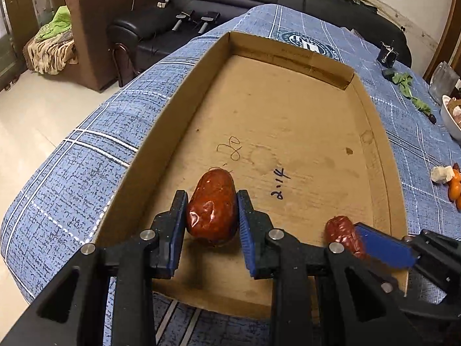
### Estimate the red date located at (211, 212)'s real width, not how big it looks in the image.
2.7 centimeters

